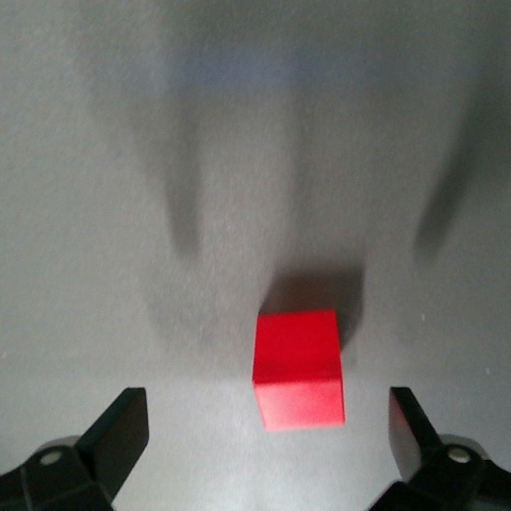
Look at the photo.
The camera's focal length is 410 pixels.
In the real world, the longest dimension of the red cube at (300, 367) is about 4.9 cm.
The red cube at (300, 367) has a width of 3.4 cm.
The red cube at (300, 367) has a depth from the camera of 16.3 cm.
